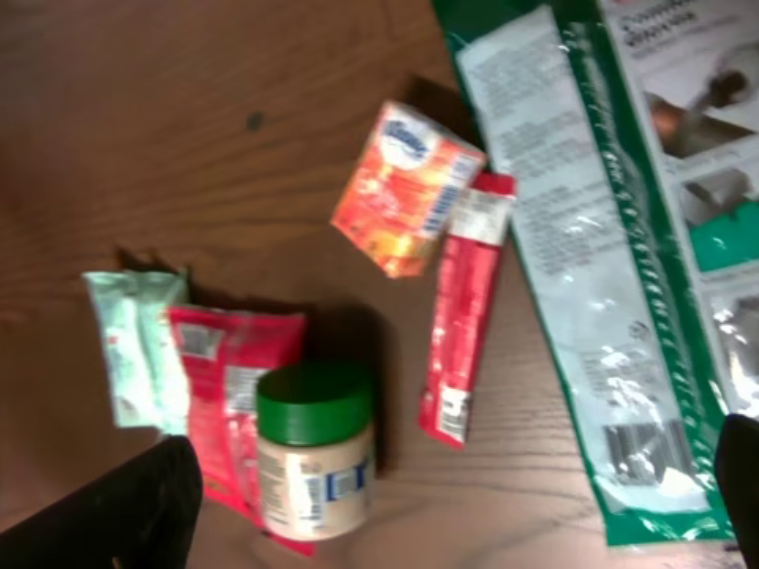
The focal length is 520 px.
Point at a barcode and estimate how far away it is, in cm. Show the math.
Pixel: (647, 444)
Endpoints: (613, 460), (685, 442)
Size in pixels = √((685 - 613)² + (460 - 442)²) = 74 px
Actual size ≈ 3.5 cm
Depth = focal length × actual size / size in pixels = 520 × 3.5 / 74 = 24.6 cm
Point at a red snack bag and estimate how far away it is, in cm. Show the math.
Pixel: (478, 223)
Endpoints: (437, 302), (488, 313)
Size in pixels = √((488 - 437)² + (313 - 302)²) = 52 px
Actual size ≈ 2.7 cm
Depth = focal length × actual size / size in pixels = 520 × 2.7 / 52 = 27.0 cm
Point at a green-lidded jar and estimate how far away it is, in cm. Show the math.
Pixel: (313, 394)
Endpoints: (258, 451), (372, 451)
Size in pixels = 372 - 258 = 114 px
Actual size ≈ 6.1 cm
Depth = focal length × actual size / size in pixels = 520 × 6.1 / 114 = 27.8 cm
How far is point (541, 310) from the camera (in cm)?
25.5
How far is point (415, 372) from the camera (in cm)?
30.3
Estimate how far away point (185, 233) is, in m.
0.361
